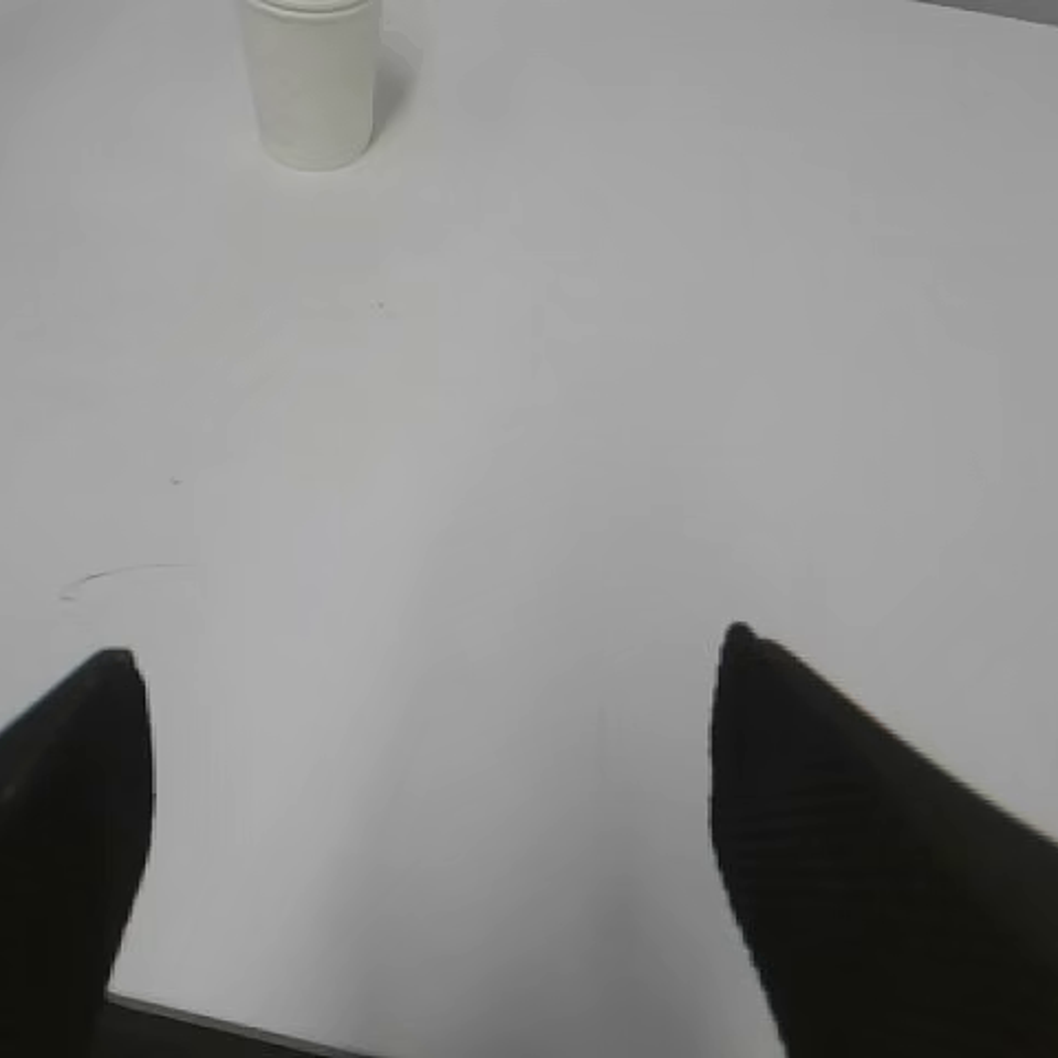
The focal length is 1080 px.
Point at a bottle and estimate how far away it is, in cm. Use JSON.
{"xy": [314, 49], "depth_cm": 43.8}
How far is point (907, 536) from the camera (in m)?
0.392
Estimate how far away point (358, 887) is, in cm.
30.9
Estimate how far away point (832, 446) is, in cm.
41.5
